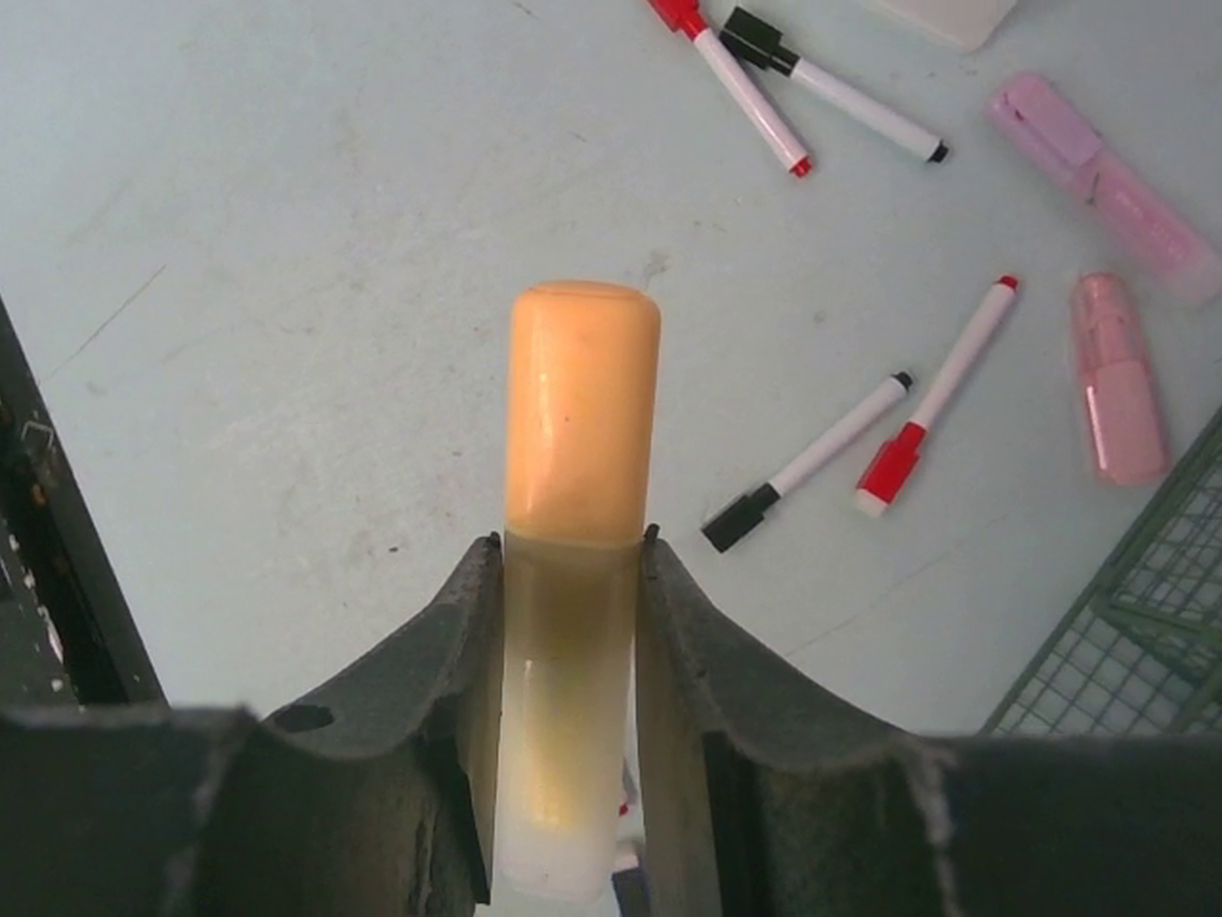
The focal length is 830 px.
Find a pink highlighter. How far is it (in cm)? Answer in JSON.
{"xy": [1043, 125], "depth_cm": 32.5}
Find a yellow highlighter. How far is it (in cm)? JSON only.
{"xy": [583, 363], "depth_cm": 12.4}
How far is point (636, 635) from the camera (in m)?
0.14
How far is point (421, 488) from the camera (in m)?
0.35
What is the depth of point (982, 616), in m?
0.34
